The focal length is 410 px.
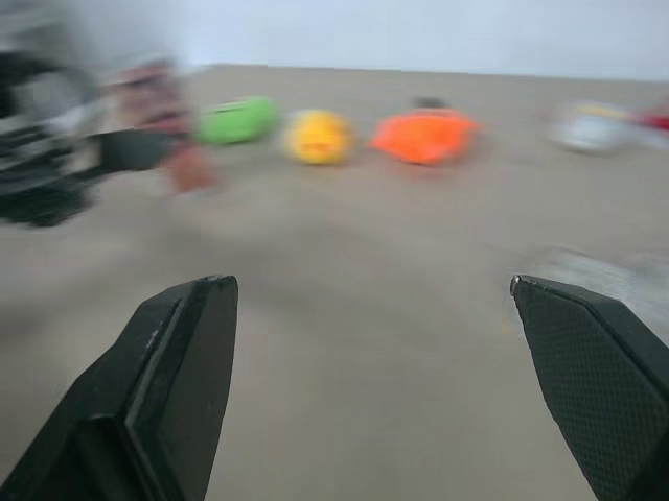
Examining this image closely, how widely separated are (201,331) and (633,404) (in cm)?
7.0

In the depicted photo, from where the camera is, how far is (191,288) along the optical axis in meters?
0.078

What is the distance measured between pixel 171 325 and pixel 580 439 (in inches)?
2.98

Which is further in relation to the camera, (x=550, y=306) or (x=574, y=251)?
(x=574, y=251)

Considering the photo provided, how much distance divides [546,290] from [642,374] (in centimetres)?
2.8

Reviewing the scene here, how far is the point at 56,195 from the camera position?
0.746 ft

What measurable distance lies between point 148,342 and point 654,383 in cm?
7.6

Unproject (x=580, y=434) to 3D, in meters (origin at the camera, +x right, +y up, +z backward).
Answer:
(0.045, -0.034, -0.074)

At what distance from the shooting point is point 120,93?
0.389 m

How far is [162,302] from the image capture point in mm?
74

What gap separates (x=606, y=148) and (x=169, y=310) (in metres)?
0.432

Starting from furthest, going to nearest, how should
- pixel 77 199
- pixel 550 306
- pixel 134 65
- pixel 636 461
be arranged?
1. pixel 134 65
2. pixel 77 199
3. pixel 550 306
4. pixel 636 461

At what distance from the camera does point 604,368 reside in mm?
68

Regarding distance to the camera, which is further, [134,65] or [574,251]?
[134,65]

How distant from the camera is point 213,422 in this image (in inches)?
2.96

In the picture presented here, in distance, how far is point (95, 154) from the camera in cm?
29.2

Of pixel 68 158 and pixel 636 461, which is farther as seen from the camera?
pixel 68 158

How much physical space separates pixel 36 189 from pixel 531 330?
0.254 metres

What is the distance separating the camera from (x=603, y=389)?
0.068 m

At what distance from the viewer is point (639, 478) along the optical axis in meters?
0.060

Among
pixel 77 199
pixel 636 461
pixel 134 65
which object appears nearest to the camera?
pixel 636 461

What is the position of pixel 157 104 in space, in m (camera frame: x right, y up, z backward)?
(-0.177, 0.144, -0.404)

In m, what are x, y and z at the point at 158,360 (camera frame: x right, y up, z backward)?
(-0.027, -0.017, -0.061)
